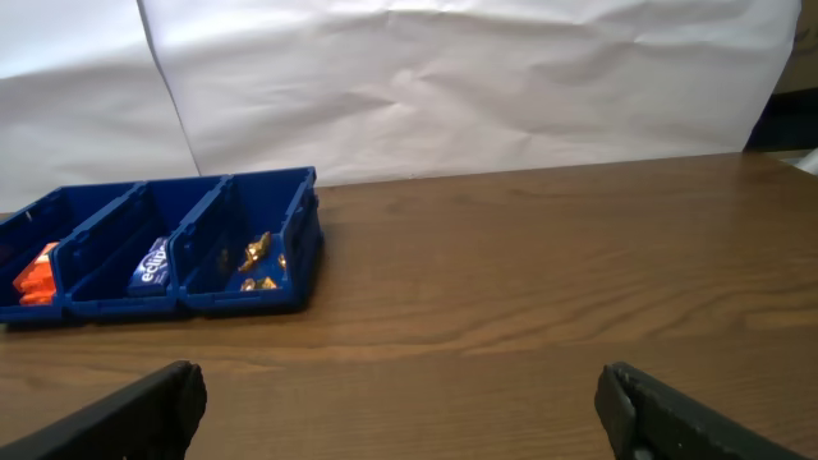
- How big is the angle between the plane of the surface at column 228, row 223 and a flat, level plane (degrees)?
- 87 deg
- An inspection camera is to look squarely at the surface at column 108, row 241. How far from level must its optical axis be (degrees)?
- 4 deg
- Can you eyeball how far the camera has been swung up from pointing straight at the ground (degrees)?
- 60 deg
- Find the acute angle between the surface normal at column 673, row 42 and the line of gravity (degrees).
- 89 deg
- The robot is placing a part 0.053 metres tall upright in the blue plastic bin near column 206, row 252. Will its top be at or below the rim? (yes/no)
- yes
